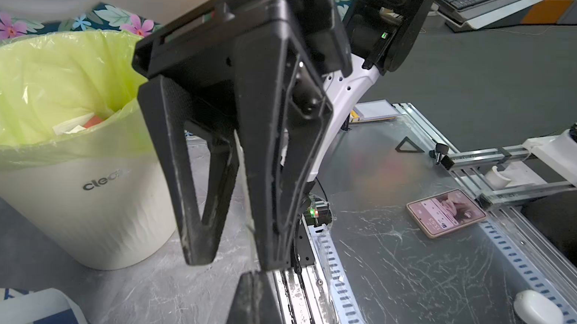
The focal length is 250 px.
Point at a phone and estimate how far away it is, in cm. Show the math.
Position in the image: (447, 212)
Opposite edges: (440, 194), (454, 231)
Span in pixels = √((454 − 440)² + (231 − 194)²) = 40 px
Physical span ≈ 8.4 cm
Depth = focal length × physical span / span in pixels = 250 × 8.4 / 40 = 52.5 cm
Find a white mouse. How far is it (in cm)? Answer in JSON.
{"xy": [538, 313], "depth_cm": 41.0}
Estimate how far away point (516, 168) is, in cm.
67.6
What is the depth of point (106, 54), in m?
0.42
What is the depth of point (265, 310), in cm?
7.4
